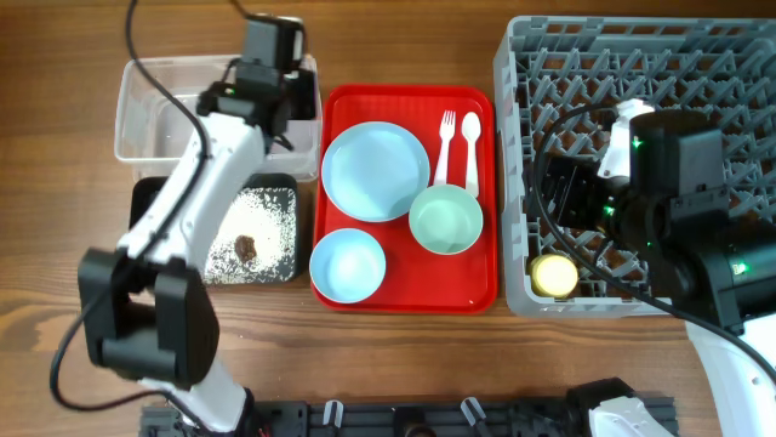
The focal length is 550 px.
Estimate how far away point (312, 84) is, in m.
0.74
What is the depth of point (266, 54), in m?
0.60
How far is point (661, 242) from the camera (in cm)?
42.7
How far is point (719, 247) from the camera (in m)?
0.39
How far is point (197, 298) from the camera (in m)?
0.44
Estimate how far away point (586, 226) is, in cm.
55.8
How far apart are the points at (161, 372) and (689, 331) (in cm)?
42.3
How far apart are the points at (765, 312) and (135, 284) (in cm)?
48.9
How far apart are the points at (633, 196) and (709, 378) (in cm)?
16.2
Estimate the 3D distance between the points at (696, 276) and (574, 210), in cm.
16.7
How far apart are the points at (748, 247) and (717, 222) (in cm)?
5.1
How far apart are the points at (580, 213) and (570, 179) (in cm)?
3.8
